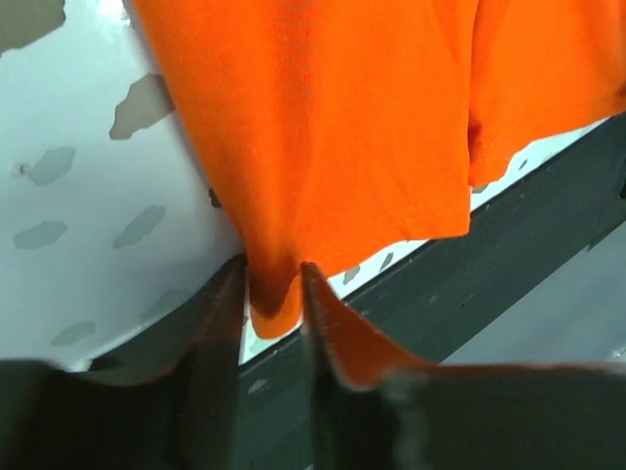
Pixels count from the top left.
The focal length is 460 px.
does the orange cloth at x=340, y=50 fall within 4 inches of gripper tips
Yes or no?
yes
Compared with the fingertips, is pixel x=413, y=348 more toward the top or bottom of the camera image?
bottom
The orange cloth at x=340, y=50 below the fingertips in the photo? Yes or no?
no
